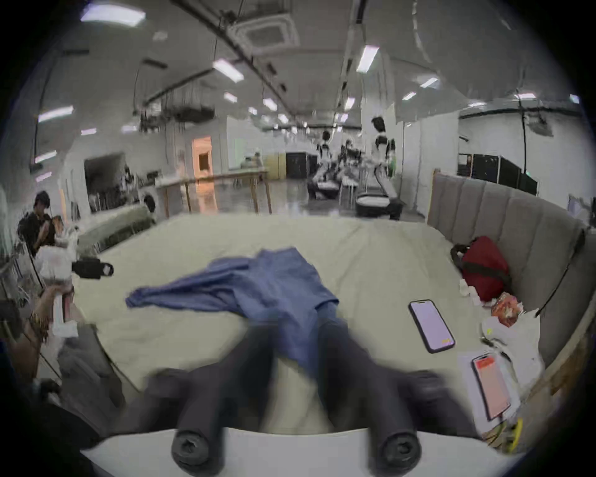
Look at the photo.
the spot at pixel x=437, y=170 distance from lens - 0.84 m
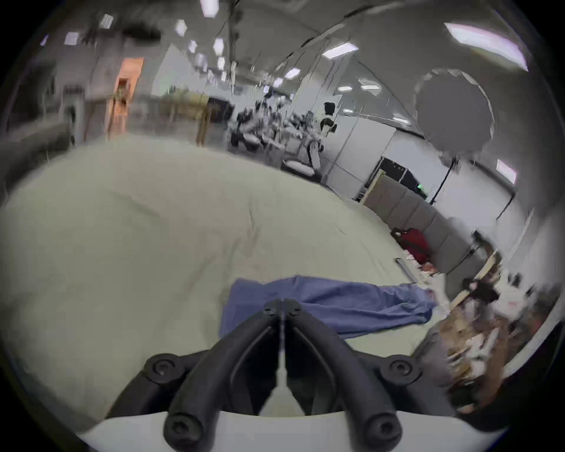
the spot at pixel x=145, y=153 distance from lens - 0.48 m
